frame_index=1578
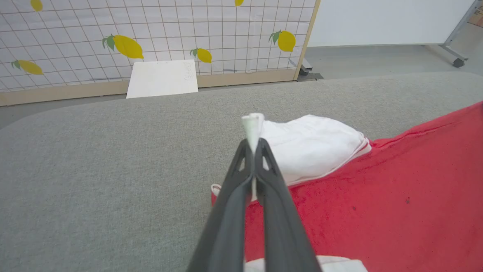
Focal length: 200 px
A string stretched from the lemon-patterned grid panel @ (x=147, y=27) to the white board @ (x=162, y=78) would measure 15.3cm.
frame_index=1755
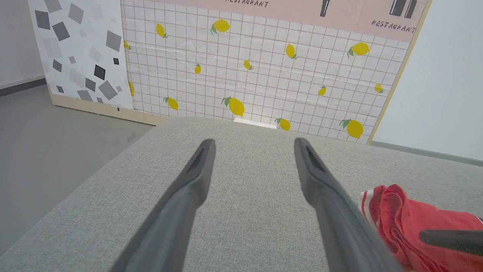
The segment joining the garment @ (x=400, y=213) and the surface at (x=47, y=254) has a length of 35.3cm.
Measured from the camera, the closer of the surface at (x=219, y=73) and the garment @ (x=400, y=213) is the garment @ (x=400, y=213).
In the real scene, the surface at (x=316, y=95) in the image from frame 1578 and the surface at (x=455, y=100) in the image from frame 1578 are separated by 30.4cm, point to point.
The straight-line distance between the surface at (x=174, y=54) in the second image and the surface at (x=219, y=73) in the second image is 21.0cm.
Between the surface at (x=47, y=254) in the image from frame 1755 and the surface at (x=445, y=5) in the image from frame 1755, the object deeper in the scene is the surface at (x=445, y=5) in the image from frame 1755.
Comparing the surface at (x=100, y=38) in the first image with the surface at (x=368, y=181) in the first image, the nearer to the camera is the surface at (x=368, y=181) in the first image.
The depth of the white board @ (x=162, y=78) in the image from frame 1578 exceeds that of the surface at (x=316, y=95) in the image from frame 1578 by 31.5cm.
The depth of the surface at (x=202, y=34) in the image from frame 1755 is 81.0cm.
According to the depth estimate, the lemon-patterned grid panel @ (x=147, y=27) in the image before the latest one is 59.8cm from the camera.
